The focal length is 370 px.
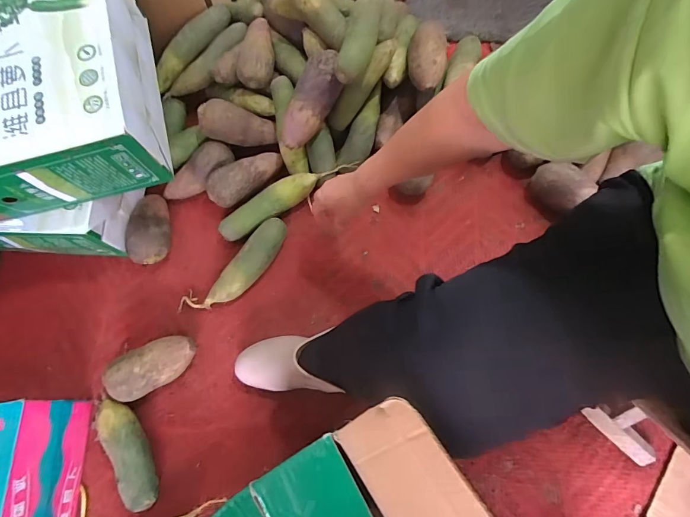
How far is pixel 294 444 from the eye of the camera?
0.59 meters

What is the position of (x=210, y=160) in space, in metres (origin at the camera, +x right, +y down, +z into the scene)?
(-0.265, -0.194, 0.734)

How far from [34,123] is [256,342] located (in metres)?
0.45

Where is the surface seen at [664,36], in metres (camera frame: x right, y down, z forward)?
(0.148, -0.103, 0.172)

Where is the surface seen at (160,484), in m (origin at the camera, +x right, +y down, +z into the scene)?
(-0.294, 0.360, 0.591)

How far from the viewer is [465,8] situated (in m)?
0.94

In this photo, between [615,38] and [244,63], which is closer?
[615,38]

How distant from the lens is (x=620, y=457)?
0.57 meters

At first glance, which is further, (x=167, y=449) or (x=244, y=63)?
(x=244, y=63)

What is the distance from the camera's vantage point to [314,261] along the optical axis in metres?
0.72

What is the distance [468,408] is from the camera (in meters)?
0.24

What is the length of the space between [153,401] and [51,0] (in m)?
0.64

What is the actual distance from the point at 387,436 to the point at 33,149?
0.57 meters

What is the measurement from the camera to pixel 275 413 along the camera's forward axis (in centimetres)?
61.7

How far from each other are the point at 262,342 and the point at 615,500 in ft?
1.95

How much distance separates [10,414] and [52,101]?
434 millimetres

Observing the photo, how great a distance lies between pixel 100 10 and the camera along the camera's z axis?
0.54 m

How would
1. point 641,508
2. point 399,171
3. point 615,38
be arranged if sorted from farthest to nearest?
point 641,508 > point 399,171 > point 615,38

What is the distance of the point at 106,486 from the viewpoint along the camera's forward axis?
0.60 metres

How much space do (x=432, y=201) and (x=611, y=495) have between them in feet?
1.82

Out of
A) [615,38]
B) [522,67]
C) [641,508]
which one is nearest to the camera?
[615,38]

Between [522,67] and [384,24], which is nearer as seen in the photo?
[522,67]

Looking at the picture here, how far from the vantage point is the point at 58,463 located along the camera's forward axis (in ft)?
1.84
